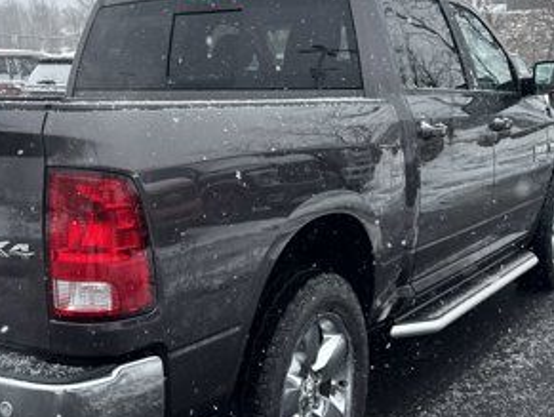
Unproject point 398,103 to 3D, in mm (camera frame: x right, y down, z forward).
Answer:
(504, -441, 3531)

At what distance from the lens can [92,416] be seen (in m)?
2.09

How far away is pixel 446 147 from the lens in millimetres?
3913

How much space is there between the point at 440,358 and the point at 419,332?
1.04 meters

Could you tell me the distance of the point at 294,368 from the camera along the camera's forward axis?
2902mm

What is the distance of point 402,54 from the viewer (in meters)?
3.78

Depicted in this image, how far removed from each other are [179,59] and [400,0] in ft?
3.52

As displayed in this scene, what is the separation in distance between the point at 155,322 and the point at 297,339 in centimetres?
70

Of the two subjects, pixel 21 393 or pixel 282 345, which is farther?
pixel 282 345

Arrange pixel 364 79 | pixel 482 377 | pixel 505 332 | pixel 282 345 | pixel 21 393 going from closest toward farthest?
pixel 21 393 → pixel 282 345 → pixel 364 79 → pixel 482 377 → pixel 505 332

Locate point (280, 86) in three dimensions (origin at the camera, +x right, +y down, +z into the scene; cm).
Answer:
(1, -54, 369)

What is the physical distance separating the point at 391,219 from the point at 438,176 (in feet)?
1.92

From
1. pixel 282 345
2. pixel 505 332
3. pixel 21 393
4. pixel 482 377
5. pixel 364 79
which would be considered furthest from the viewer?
pixel 505 332

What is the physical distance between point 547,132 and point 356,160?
9.58 feet

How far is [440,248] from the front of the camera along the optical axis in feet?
13.1

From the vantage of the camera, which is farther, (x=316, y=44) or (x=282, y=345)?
(x=316, y=44)

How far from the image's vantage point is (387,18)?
12.2ft

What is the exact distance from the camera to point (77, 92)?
13.6 ft

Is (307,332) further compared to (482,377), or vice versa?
(482,377)

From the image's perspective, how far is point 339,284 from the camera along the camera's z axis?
9.91ft

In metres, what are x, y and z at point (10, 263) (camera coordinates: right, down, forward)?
(-0.70, 0.14, 2.13)

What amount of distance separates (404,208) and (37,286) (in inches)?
70.7

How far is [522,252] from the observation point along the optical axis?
559cm
